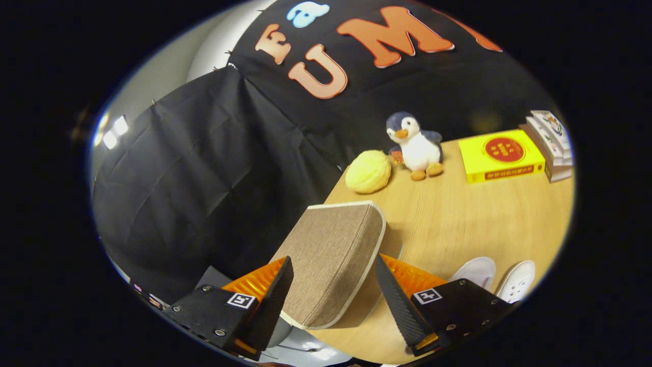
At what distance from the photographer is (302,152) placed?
3.409 feet

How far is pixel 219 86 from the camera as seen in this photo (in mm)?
757

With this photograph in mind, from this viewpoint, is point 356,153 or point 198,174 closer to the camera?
point 198,174

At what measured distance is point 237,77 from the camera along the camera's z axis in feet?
2.67

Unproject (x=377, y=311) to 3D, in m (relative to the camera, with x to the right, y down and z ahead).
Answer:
(0.088, 0.261, 0.225)

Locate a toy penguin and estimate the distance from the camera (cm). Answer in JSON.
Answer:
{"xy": [415, 145], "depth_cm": 42.2}

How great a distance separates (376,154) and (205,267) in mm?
1129

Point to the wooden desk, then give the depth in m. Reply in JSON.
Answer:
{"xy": [458, 225], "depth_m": 0.275}

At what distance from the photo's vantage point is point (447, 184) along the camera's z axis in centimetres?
37.5

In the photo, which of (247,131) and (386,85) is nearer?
(386,85)

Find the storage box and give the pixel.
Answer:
[331, 254]

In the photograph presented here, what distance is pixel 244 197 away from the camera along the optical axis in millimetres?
881

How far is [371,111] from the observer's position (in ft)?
2.22

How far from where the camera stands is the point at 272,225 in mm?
971

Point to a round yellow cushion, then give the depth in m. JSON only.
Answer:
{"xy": [368, 172], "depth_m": 0.510}

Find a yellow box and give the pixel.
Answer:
(499, 154)

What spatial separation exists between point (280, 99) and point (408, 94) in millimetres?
787

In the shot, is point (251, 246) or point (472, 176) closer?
point (472, 176)

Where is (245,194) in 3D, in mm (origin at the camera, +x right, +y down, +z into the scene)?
(-499, 31, 883)

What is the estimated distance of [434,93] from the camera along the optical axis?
1.379ft

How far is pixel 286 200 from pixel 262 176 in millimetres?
231

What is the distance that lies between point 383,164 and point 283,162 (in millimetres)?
694
